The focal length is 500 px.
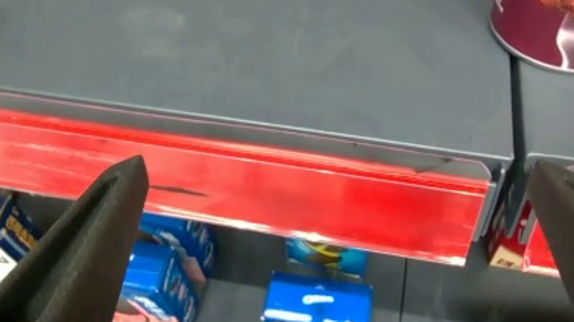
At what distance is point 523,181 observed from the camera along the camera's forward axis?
0.194 metres

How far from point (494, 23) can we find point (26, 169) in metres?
0.233

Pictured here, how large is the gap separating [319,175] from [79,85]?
0.120m

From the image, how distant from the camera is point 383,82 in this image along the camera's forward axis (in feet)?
0.726

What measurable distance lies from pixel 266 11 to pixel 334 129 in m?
0.086

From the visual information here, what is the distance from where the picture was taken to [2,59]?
0.815 ft

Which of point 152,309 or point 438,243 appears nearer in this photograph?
point 438,243

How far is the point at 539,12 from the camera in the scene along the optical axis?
8.04 inches

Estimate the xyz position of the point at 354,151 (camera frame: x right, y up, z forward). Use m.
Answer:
(0.028, 0.004, 0.202)

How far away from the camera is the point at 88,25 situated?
0.260 meters

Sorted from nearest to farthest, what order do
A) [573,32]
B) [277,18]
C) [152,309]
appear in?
[573,32]
[277,18]
[152,309]

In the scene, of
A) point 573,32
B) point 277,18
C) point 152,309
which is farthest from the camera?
point 152,309

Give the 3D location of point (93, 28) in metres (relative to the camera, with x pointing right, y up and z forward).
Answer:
(-0.098, 0.067, 0.258)

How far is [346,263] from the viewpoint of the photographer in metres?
0.570

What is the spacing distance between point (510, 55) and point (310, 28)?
0.096 meters

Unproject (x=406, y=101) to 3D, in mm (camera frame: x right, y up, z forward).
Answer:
(51, 26, 213)

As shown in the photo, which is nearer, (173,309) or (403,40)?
(403,40)

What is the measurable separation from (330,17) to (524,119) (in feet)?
0.345

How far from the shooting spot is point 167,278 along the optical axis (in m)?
0.510

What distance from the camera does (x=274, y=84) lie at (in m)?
0.226

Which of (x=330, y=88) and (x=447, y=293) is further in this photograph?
(x=447, y=293)

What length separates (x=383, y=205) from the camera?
0.206 m

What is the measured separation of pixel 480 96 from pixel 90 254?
0.177 m
